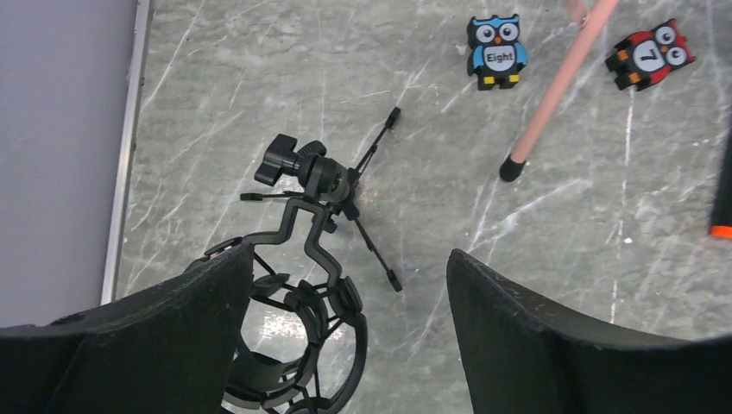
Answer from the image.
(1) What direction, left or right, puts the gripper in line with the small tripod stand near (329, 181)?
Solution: left
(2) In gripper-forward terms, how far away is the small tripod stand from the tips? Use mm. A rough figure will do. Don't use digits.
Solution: thirty-five millimetres
